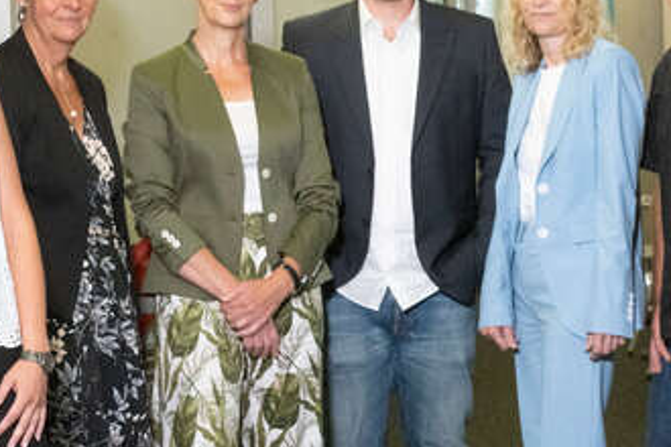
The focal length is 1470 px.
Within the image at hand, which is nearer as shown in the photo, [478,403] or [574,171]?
[574,171]

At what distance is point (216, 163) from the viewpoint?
3734 millimetres

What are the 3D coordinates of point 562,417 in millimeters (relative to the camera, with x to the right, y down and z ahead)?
(569, 488, 3665)

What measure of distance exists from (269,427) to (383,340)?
455 mm

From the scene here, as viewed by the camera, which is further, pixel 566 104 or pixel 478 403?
pixel 478 403

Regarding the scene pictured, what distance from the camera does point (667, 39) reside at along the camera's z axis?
10.1m

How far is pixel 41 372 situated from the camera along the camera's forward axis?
2991 mm

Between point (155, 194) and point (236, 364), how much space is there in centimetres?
47

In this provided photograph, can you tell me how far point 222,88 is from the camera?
150 inches

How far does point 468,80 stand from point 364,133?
13.1 inches

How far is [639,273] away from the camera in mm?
3713

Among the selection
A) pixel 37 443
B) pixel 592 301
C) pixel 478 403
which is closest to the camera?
pixel 37 443

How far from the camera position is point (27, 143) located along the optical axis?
3.46 m

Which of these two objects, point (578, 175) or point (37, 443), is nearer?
point (37, 443)

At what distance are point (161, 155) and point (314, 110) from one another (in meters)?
0.43

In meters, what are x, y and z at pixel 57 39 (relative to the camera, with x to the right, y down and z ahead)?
(-0.67, -0.45, 3.64)

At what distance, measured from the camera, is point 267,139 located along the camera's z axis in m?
3.78

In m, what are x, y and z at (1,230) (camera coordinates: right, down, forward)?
(-0.67, 0.01, 3.00)

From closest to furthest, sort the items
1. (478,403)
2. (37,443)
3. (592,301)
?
(37,443) → (592,301) → (478,403)

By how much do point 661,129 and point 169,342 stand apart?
137cm

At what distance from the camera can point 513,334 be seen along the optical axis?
12.5 ft

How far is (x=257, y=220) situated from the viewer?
3781 millimetres

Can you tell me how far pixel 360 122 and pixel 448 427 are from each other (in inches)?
34.6
